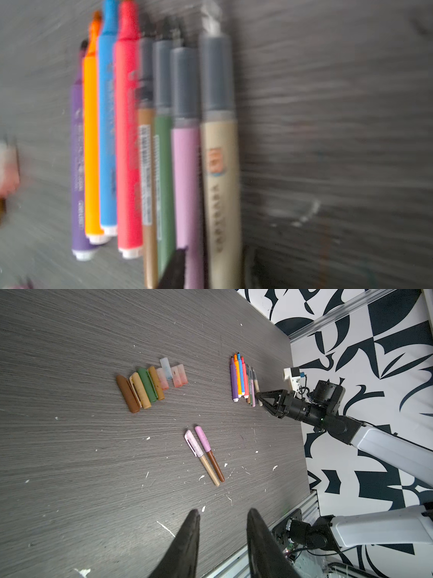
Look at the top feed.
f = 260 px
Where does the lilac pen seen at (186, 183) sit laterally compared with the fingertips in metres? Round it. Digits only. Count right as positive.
-0.01

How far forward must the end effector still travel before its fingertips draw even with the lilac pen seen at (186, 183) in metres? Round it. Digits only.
0.02

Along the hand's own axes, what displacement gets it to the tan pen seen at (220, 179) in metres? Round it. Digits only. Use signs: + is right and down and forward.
0.00, -0.03, 0.01

